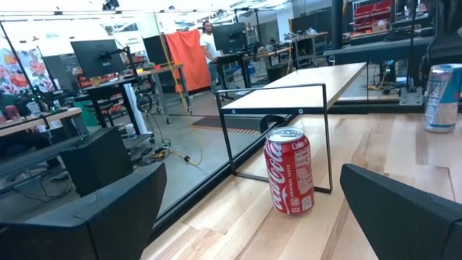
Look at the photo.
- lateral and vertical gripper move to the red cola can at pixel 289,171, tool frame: right by 6.5 centimetres; down by 10.2 centimetres
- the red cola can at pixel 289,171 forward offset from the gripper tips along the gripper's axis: 18.4 centimetres
